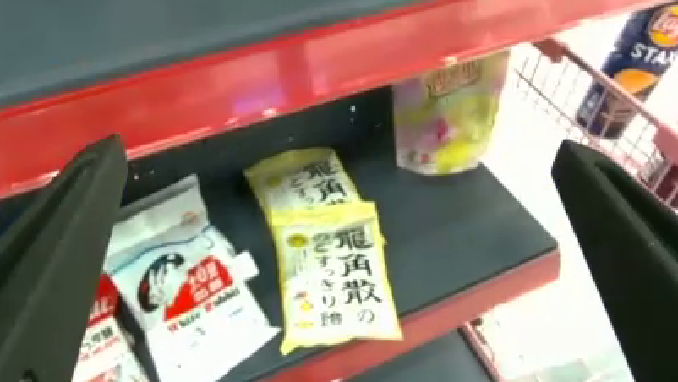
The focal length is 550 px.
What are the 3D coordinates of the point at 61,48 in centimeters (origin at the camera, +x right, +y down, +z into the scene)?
(-14.3, -7.4, 27.5)

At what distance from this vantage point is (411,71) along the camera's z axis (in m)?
0.331

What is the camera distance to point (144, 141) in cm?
27.8

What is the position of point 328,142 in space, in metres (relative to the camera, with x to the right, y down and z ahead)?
(-0.016, -0.070, 0.817)

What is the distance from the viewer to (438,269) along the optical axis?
69.6 centimetres

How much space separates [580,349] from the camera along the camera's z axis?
1.214 m

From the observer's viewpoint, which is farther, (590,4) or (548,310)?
(548,310)

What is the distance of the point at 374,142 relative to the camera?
834 millimetres

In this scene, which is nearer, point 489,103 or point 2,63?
point 2,63

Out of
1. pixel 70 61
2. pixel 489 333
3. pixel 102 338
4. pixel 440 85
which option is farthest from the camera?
pixel 489 333

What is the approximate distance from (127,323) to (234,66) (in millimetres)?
431

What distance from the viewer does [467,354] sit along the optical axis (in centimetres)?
103.6

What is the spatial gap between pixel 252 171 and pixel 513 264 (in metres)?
0.362

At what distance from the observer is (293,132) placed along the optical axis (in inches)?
30.59

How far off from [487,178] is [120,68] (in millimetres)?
623

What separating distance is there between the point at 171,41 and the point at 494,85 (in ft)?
1.863

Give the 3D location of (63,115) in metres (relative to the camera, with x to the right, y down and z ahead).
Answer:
(-0.132, -0.036, 0.256)

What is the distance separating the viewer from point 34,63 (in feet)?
0.870

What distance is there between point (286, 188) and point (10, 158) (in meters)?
0.497

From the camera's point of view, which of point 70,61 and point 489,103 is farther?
point 489,103

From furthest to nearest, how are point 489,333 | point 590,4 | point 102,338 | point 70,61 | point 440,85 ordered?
point 489,333 > point 440,85 > point 102,338 > point 590,4 > point 70,61

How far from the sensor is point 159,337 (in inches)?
22.85

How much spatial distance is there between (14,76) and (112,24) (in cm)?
6.0
